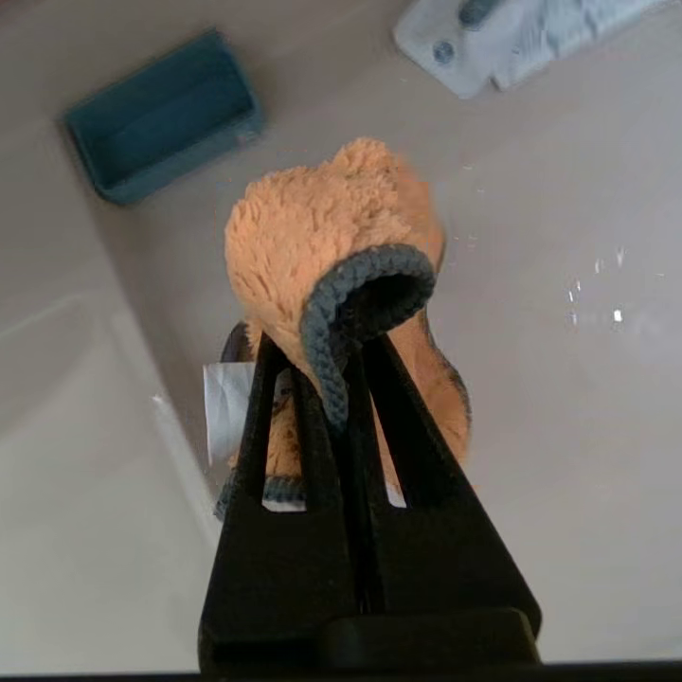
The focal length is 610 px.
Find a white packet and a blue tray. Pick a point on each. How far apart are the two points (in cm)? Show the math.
White packet: pixel (522, 38), depth ≈ 37.5 cm
Blue tray: pixel (163, 118), depth ≈ 40.6 cm
Gap across the image ≈ 23.5 cm
Depth gap = 40.6 − 37.5 = 3.1 cm
Total distance = √(gap across the image² + depth gap²) = √(23.5² + 3.1²) = 23.7 cm
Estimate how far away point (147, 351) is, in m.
0.377
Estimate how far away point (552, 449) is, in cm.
37.0
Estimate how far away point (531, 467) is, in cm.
37.2
